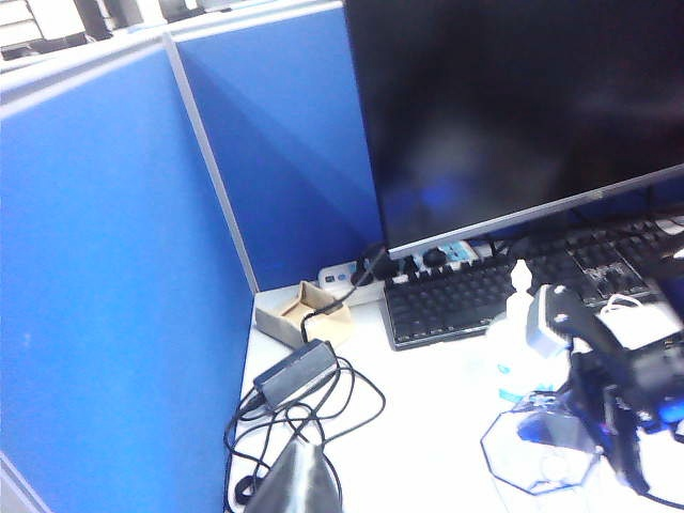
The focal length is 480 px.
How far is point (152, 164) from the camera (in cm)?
52.2
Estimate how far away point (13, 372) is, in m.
0.258
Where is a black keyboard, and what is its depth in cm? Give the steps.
Location: (445, 304)
Endpoints: (387, 311), (643, 260)
Span in pixels = sqrt((643 - 387)^2 + (311 - 260)^2) = 261 px
Actual span: about 37.7 cm
Distance = focal length * actual span / span in pixels = 480 * 37.7 / 261 = 69.3 cm
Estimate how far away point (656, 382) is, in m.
0.347
